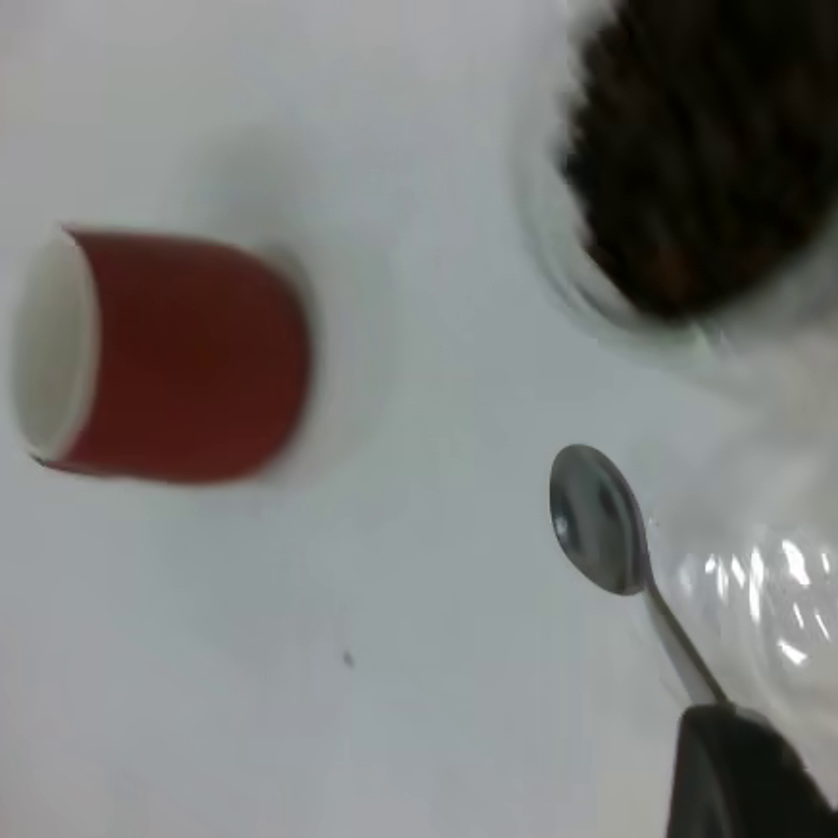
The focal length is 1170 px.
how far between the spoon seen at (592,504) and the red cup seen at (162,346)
Roughly 8.7 in.
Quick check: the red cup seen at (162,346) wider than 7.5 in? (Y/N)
N
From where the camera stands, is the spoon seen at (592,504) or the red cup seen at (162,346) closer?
The spoon is closer to the camera.
